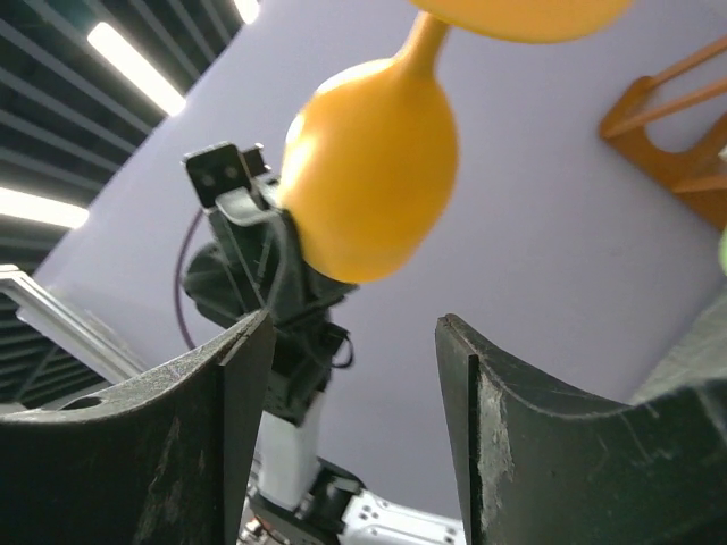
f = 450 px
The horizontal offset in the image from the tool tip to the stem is eighteen millimetres right.
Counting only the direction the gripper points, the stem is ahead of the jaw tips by sixty-three millimetres.
